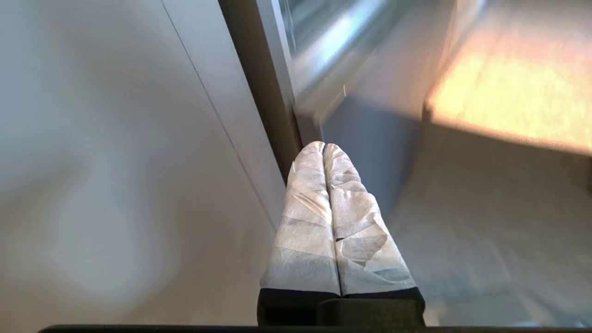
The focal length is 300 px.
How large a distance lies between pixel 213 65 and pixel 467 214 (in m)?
1.094

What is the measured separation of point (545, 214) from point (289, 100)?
3.627 ft

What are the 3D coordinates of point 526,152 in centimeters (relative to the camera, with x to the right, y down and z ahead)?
(94.7, -7.2, 120.5)

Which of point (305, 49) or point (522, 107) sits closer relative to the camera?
point (305, 49)

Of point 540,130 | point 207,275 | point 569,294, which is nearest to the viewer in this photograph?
point 207,275

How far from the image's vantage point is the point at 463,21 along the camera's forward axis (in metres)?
1.471

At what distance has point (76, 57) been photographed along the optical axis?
0.234 metres

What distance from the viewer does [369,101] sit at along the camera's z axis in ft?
1.905

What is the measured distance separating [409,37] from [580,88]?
47.97 inches

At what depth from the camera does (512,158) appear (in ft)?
3.952

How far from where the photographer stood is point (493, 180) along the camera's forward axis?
1.165 metres

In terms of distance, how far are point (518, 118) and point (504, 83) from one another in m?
0.241

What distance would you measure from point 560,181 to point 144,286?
1.402 m

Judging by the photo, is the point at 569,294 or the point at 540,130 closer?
the point at 569,294

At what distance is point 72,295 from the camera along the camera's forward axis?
0.969ft

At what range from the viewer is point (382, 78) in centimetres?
60.5

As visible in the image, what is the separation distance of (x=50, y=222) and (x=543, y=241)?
4.283 ft

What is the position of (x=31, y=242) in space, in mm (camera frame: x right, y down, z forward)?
(-219, 60, 248)

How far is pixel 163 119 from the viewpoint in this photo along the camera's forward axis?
31.9 centimetres

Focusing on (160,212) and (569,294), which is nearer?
(160,212)

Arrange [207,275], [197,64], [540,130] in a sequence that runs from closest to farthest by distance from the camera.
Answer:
[197,64]
[207,275]
[540,130]

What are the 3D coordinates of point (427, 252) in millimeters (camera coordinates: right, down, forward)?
(468, 287, 1045)

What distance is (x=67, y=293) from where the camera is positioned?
0.291 m
